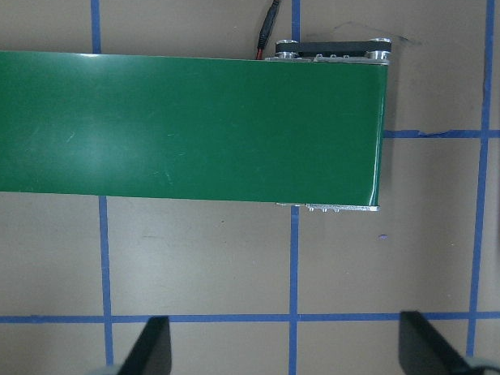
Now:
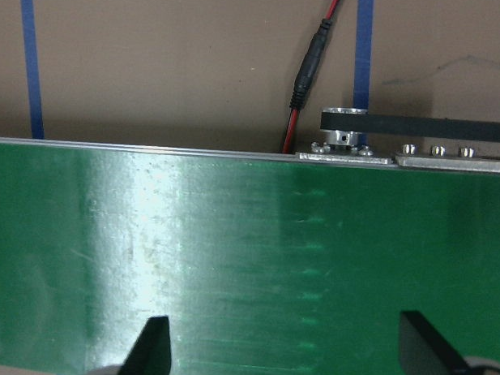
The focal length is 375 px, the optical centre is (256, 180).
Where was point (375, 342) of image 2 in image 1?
[308, 157]
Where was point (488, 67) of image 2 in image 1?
[359, 27]
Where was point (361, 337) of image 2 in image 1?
[300, 155]
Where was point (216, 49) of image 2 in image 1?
[214, 15]
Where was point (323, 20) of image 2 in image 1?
[274, 0]
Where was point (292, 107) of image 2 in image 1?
[258, 47]
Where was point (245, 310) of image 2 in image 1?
[240, 146]
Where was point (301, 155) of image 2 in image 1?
[267, 58]
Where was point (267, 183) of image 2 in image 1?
[251, 74]
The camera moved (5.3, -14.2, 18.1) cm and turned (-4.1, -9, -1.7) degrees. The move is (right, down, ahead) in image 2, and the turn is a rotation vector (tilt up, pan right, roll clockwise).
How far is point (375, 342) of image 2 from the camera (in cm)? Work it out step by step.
In image 1: (308, 157)
Lens distortion: small
Without the rotation = (308, 157) rotated by (4.1, 9, 1.7) degrees = (372, 131)
Disparity in y = 131 - 342 = -211 px
Pixels from centre = 131 - 180 = -49 px
Depth = (focal length * move down - pixels from centre * move ahead) / disparity = (375 * (-14.2) - (-49) * 18.1) / (-211) = (-5325 - (-886.9)) / (-211) = -4438.1 / (-211) = 21.0 cm
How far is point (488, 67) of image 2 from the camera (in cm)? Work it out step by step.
In image 1: (359, 27)
Lens distortion: small
Without the rotation = (359, 27) rotated by (4.1, 9, 1.7) degrees = (436, -12)
Disparity in y = -12 - 67 = -79 px
Pixels from centre = -12 - 180 = -192 px
Depth = (focal length * move down - pixels from centre * move ahead) / disparity = (375 * (-14.2) - (-192) * 18.1) / (-79) = (-5325 - (-3475.2)) / (-79) = -1849.8 / (-79) = 23.4 cm
